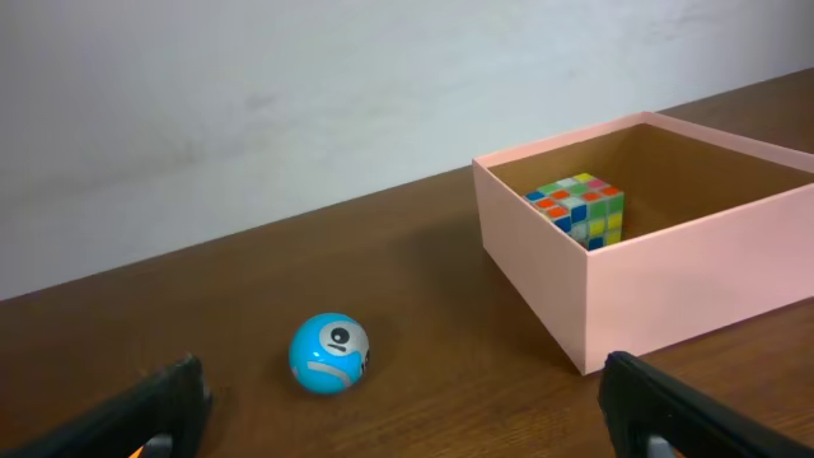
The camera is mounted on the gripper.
Question: If the blue ball and the multicoloured checkered block at (580, 202) traded places, would the blue ball then be on the left or right of the multicoloured checkered block at (580, 202) in the photo?
Answer: right

Question: The multicoloured checkered block at (580, 202) sits toward which compass direction, west or east, if this photo was taken with the camera level and looking north?
Answer: east

Question: Sorting the multicoloured checkered block at (580, 202) and the blue ball by pixel row counted from the top, largest first, which ends up first in the list: the multicoloured checkered block at (580, 202) or the blue ball?
Answer: the blue ball

